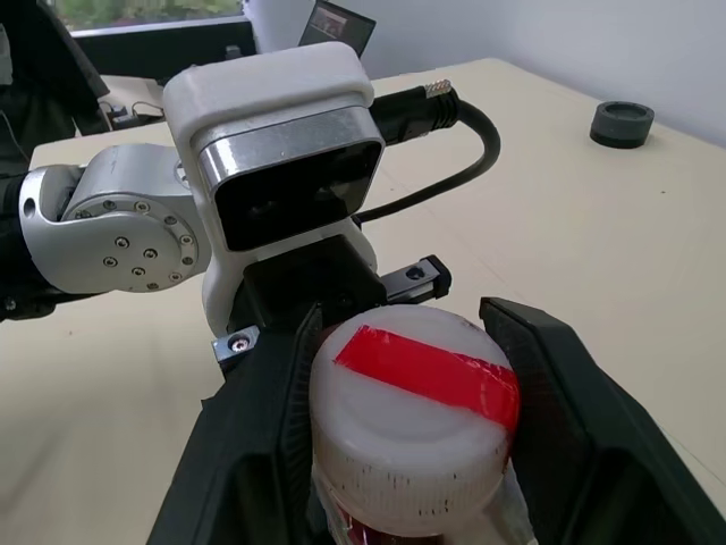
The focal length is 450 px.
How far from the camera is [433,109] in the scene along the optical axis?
136mm

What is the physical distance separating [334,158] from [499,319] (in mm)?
52

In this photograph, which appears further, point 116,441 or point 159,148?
point 116,441

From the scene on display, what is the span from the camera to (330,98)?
105mm

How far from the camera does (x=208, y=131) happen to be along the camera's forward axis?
98mm

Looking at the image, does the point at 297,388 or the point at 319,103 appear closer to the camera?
the point at 297,388

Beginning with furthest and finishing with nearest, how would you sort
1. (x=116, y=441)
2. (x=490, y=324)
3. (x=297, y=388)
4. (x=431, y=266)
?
1. (x=116, y=441)
2. (x=431, y=266)
3. (x=490, y=324)
4. (x=297, y=388)

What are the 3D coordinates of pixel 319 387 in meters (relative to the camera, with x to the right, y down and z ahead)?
(-0.007, 0.020, 0.081)

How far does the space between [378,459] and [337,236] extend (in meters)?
0.090

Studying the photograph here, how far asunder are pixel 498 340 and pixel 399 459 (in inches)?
1.33

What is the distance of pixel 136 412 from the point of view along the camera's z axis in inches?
11.61

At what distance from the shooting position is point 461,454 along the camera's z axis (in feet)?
0.228

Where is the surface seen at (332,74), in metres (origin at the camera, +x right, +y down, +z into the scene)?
(-0.006, -0.047, 0.105)

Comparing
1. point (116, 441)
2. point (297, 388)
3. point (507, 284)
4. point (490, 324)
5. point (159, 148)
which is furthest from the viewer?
point (507, 284)

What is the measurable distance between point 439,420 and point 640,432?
28mm

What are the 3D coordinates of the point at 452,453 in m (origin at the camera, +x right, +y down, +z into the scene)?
(0.015, 0.028, 0.070)

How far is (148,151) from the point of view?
8.39 inches

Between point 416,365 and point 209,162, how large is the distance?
63 millimetres

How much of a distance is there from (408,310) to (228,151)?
2.03 inches

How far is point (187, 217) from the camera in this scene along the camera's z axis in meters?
0.203

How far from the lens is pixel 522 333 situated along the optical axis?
0.261 ft

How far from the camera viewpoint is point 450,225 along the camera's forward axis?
0.432 m

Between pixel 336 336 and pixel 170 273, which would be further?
pixel 170 273
